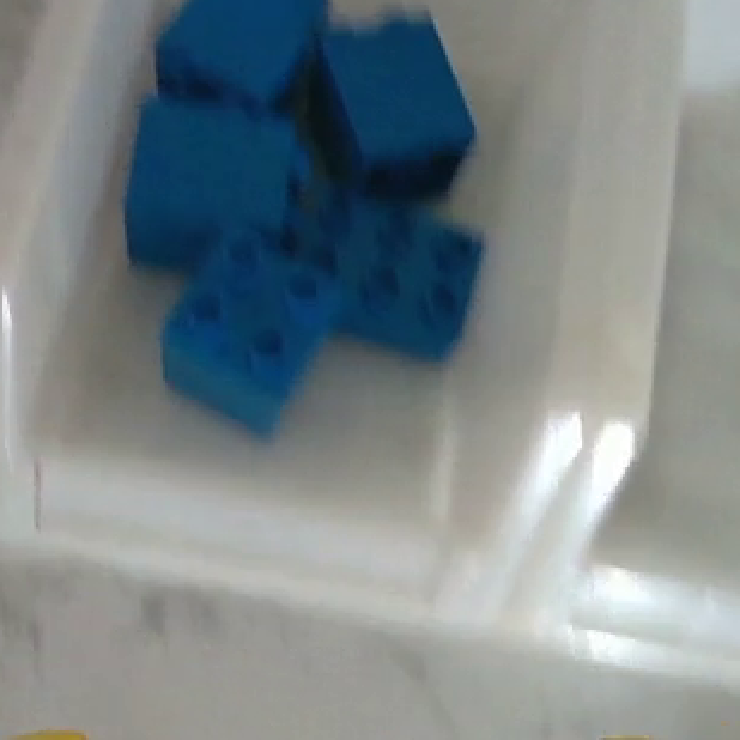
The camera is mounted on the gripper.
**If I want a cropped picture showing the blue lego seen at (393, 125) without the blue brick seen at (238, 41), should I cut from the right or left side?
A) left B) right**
A

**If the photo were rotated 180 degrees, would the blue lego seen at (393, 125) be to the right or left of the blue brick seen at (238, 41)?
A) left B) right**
A

